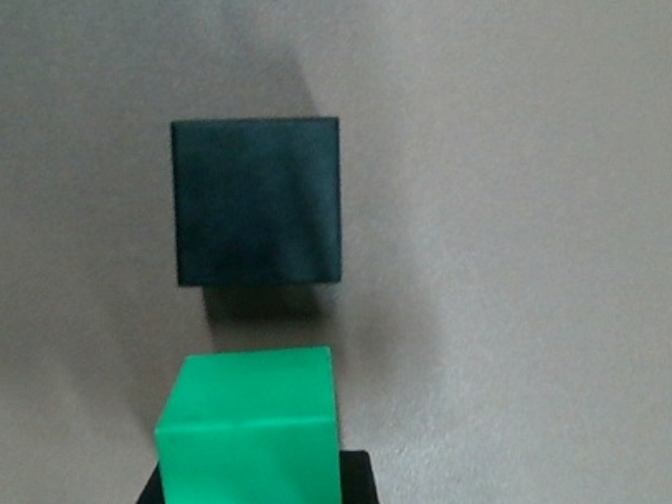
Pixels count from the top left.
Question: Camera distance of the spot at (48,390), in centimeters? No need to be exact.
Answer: 16 centimeters

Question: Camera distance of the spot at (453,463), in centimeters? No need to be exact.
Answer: 18 centimeters

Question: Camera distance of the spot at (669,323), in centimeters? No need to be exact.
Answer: 18 centimeters

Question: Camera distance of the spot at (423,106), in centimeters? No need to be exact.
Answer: 17 centimeters

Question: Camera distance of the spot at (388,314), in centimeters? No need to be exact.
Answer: 17 centimeters

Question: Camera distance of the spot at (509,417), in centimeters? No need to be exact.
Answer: 18 centimeters

